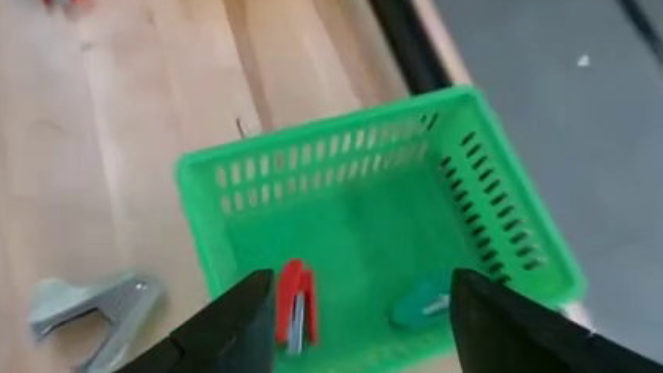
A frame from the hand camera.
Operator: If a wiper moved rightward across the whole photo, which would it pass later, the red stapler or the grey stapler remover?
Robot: the red stapler
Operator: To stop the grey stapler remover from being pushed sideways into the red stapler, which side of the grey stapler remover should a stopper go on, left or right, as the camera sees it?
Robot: right
